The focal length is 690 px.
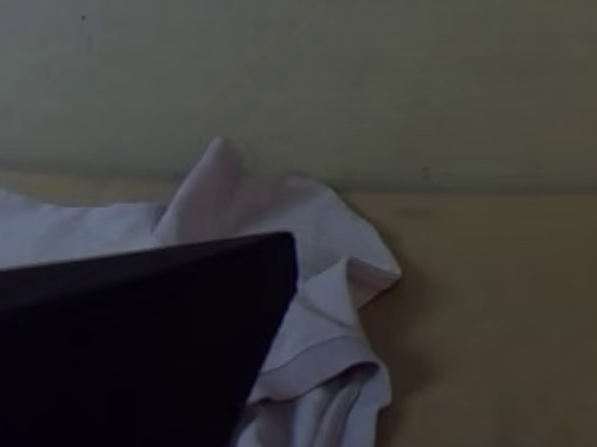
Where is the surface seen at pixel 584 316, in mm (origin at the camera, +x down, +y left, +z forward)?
(57, -157, 364)

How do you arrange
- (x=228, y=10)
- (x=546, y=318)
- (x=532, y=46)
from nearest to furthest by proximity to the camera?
(x=546, y=318), (x=532, y=46), (x=228, y=10)

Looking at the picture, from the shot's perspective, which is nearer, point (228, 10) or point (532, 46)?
point (532, 46)

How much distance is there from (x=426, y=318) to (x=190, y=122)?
322 mm

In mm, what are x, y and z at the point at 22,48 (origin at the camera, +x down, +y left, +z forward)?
(-157, 290, 649)

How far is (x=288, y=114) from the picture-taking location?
0.59 m

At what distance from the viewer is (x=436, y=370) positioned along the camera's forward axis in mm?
338

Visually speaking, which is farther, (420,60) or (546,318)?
(420,60)

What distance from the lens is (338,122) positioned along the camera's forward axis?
0.58 m

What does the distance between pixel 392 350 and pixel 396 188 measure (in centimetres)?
24.8

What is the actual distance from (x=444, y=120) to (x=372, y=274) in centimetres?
19.2

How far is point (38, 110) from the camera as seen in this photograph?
0.67 m

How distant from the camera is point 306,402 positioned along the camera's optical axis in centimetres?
31.3

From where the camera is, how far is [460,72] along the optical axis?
535 millimetres

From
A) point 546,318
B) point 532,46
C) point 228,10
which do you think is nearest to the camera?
point 546,318

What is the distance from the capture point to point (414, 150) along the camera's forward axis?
570 mm

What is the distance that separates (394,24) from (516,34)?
0.10 m

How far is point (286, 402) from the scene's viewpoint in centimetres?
32.0

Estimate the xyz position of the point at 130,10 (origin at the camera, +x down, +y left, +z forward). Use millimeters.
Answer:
(-183, 161, 599)

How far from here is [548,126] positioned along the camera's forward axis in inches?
20.90

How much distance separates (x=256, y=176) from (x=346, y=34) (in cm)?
15.2

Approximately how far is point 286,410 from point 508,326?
13.4 cm

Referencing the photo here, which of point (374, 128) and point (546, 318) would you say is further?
point (374, 128)
